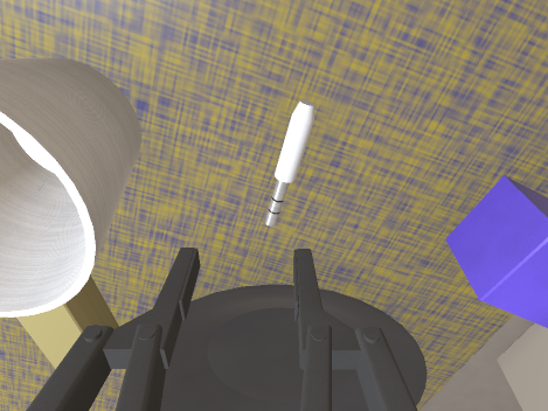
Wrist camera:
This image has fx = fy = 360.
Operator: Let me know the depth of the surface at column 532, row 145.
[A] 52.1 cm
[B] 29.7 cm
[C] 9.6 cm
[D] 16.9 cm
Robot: D
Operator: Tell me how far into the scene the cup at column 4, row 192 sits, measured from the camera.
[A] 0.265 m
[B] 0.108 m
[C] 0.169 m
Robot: C
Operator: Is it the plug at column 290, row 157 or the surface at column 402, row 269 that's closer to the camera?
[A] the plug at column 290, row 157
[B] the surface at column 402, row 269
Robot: A
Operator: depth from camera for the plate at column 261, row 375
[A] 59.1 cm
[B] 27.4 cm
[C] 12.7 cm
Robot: B
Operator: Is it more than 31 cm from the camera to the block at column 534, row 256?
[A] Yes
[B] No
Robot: B
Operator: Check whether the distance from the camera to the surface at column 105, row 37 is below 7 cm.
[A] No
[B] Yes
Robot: A
